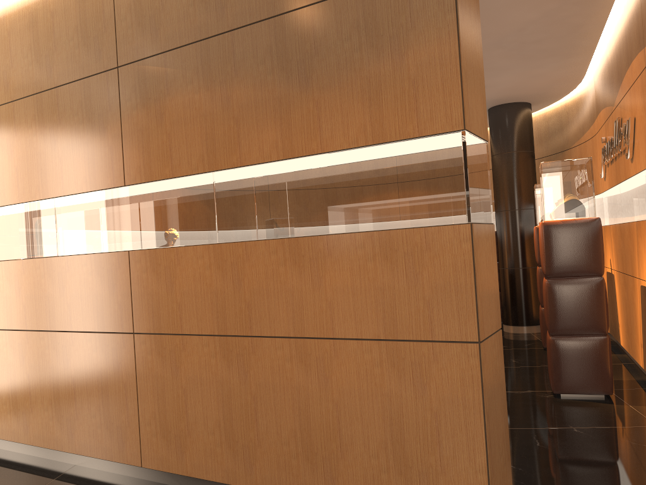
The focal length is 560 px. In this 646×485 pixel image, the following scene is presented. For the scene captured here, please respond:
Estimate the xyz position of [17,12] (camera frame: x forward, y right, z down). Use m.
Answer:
(4.02, -2.19, -1.65)

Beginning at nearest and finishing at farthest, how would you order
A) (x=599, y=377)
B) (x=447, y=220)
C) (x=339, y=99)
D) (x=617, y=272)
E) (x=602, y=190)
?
(x=447, y=220) < (x=339, y=99) < (x=599, y=377) < (x=617, y=272) < (x=602, y=190)

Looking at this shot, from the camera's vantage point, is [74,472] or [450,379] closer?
[450,379]

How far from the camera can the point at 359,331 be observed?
8.83ft

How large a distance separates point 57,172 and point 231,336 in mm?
1800

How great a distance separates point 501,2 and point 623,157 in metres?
1.96

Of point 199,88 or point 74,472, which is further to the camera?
point 74,472

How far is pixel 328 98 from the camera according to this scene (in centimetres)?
275

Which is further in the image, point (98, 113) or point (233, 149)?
point (98, 113)

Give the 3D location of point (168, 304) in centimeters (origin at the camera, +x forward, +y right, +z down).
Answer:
(333, -92, 37)

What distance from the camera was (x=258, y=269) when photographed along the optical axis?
2.99m

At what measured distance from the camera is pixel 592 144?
7254mm

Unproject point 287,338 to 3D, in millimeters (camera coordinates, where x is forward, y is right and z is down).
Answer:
(2901, -182, 499)

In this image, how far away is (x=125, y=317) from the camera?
3.51 metres

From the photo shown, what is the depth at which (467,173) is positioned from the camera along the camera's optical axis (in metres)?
2.42

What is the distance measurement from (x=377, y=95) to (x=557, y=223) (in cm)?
275

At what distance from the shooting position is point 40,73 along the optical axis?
153 inches

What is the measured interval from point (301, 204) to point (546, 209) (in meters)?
2.78

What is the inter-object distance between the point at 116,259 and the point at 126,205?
354 mm

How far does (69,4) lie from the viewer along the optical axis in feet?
12.2

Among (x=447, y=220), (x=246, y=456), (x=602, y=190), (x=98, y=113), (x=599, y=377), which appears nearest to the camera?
(x=447, y=220)

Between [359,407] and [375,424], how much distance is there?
0.35 ft

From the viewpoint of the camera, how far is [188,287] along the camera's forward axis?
3243 mm
